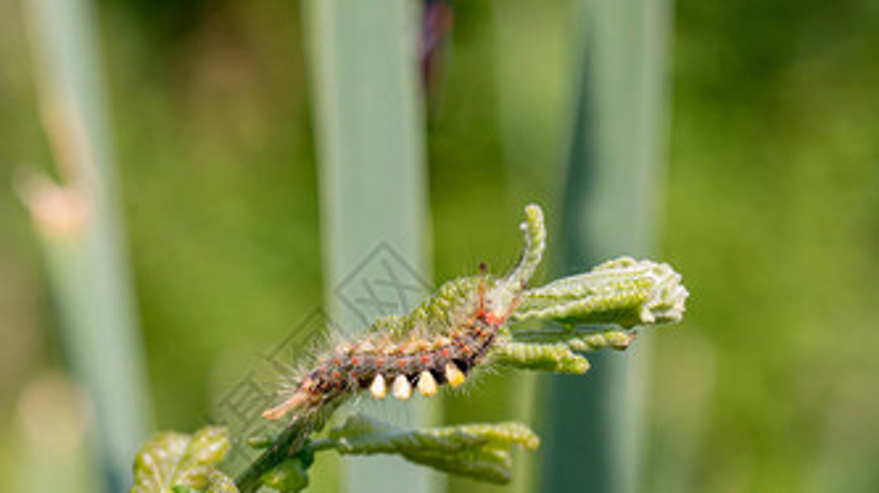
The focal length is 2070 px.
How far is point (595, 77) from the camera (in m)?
0.251
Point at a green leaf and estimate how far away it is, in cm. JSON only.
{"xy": [439, 446], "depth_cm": 19.1}
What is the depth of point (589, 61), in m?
0.253
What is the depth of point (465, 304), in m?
0.183
